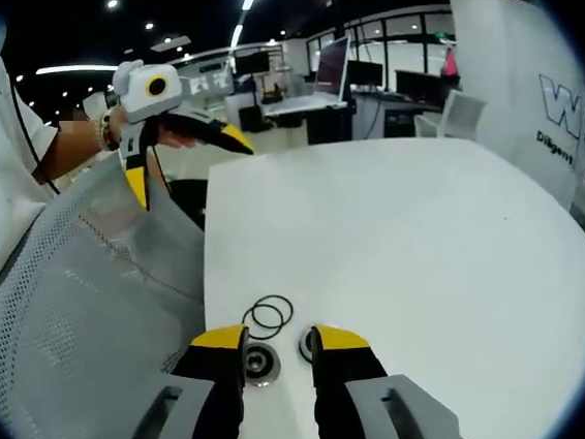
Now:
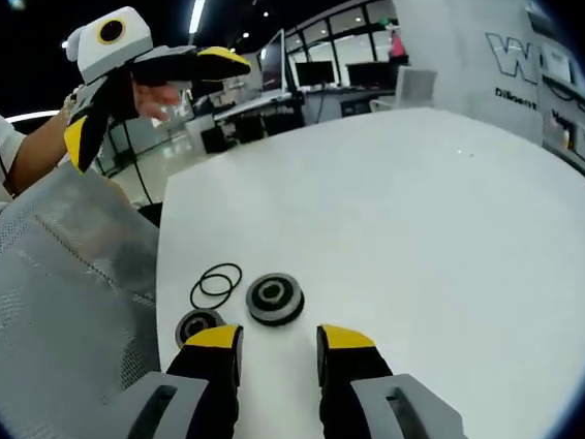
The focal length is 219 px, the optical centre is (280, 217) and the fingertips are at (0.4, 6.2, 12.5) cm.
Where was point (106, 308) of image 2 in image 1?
[152, 311]
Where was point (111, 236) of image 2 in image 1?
[155, 236]
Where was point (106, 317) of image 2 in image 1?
[153, 324]
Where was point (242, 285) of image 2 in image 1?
[293, 323]
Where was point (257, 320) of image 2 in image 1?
[305, 359]
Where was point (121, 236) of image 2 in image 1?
[166, 237]
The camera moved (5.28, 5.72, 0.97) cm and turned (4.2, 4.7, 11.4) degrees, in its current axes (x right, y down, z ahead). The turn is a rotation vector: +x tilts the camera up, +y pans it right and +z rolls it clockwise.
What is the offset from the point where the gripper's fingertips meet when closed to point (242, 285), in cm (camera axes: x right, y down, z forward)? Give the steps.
Same point in image 1: (293, 323)
Lens distortion: too large to triangulate
Estimated depth ≈ 19.0 cm
Right of the camera ≈ -3.4 cm
Down from the camera ≈ 6.1 cm
Offset = (right, down, depth) - fingertips = (-3.4, 6.1, 19.0) - (0.4, 6.2, 12.5) = (-3.8, -0.1, 6.5) cm
Would the fingertips close on that exact spot? no
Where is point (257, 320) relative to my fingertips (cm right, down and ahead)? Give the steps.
Same point in image 1: (305, 359)
Lens distortion: too large to triangulate
Estimated depth ≈ 14.9 cm
Right of the camera ≈ -1.6 cm
Down from the camera ≈ 7.6 cm
Offset = (right, down, depth) - fingertips = (-1.6, 7.6, 14.9) - (0.4, 6.2, 12.5) = (-2.0, 1.4, 2.4) cm
Would the fingertips close on that exact spot? no
